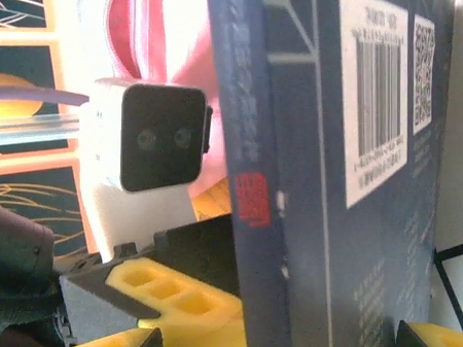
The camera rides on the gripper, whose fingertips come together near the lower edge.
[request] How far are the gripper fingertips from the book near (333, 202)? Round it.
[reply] ~5 cm
